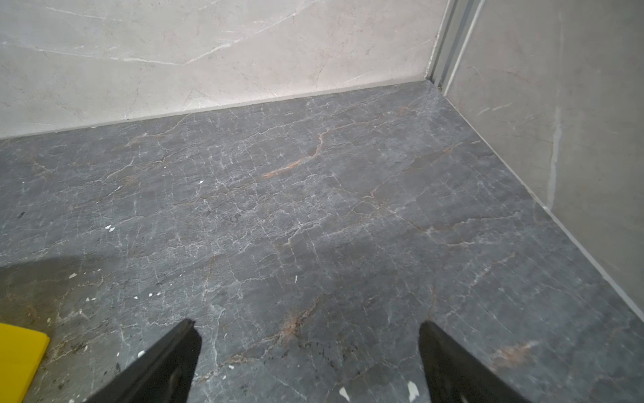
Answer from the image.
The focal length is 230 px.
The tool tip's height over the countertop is 0.101 m.
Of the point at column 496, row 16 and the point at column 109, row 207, the point at column 496, row 16 is higher.
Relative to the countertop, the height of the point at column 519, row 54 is 0.065 m.
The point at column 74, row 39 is 0.106 m above the countertop.
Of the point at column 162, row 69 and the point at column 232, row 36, the point at column 232, row 36 is higher.
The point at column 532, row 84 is 0.045 m above the countertop.
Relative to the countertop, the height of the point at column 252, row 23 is 0.094 m.
